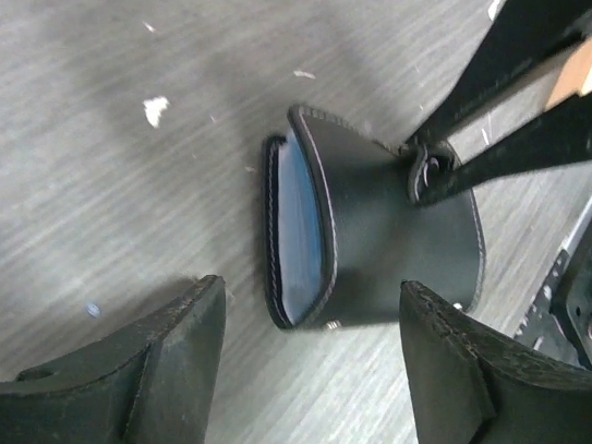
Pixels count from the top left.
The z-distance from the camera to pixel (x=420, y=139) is 16 cm.
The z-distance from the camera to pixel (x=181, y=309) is 12 cm.
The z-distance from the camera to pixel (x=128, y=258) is 14 cm.
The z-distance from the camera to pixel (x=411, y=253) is 17 cm.
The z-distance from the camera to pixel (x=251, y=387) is 16 cm.
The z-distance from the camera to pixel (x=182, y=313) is 11 cm.
